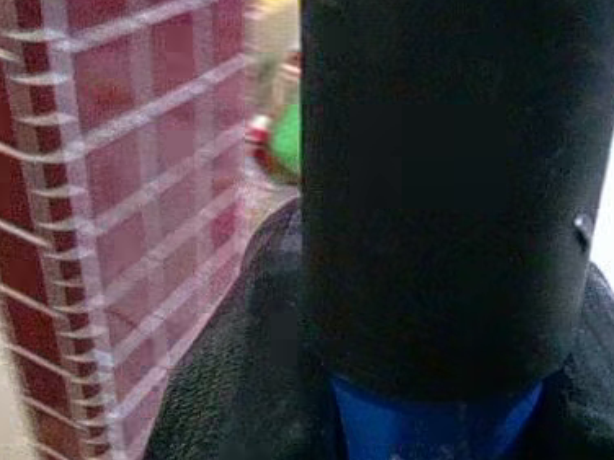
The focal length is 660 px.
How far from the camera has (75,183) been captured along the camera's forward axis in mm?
300

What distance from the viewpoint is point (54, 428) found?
43.3cm

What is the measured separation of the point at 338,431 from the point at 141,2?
10.57 inches

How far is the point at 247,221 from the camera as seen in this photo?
483 mm

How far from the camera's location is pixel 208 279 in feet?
1.512

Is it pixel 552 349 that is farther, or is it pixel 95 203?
pixel 95 203

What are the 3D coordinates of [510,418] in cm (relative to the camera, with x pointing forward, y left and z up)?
(6.1, -1.9, -1.7)

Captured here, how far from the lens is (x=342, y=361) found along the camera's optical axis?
0.198 feet

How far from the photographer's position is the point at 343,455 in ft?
0.204

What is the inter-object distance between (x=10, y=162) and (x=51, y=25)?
0.243 feet

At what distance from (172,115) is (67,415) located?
195 mm

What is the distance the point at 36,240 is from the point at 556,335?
300mm

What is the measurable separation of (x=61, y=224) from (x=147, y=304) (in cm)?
10.2

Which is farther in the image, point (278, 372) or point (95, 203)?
point (95, 203)

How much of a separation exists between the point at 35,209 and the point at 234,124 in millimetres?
140

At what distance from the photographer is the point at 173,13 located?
1.030 ft

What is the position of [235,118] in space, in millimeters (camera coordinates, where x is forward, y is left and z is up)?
(408, 43, 69)

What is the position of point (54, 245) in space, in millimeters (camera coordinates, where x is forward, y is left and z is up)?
(318, 117, -7)

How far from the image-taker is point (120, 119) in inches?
12.18

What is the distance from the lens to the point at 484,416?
60 mm
